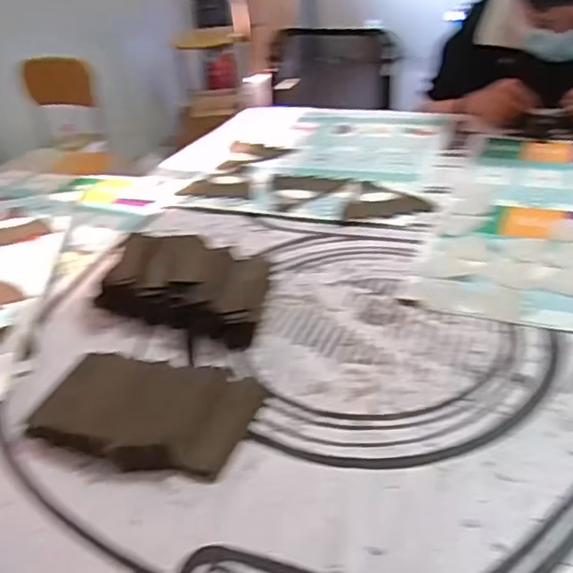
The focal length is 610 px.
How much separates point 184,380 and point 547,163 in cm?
64.3

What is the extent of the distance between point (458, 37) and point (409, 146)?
0.32 m

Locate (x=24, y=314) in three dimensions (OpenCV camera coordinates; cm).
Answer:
(-29.8, 3.1, 69.5)

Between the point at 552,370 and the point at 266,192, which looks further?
the point at 266,192

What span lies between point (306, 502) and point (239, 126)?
85.2 centimetres

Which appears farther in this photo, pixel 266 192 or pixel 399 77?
pixel 399 77

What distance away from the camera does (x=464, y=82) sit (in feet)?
3.84

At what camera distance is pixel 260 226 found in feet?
2.67

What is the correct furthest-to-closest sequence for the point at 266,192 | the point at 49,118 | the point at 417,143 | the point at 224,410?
the point at 49,118 → the point at 417,143 → the point at 266,192 → the point at 224,410

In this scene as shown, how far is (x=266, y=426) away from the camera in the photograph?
20.45 inches

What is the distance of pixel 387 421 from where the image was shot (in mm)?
512

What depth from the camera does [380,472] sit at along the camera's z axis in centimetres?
46.6

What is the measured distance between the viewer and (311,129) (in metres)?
1.12

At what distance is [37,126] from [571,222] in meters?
1.95

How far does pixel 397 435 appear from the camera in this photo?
49.6 centimetres

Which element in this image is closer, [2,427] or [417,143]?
[2,427]

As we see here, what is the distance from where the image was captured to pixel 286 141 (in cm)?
108.9

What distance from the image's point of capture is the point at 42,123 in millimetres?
2154

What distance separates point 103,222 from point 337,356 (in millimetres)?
469

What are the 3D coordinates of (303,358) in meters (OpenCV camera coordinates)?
(0.016, 0.070, 0.591)

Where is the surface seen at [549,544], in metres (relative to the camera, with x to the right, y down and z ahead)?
(0.173, 0.170, 0.403)

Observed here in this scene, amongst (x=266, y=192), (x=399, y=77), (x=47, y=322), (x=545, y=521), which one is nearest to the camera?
(x=545, y=521)

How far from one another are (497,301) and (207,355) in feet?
0.98
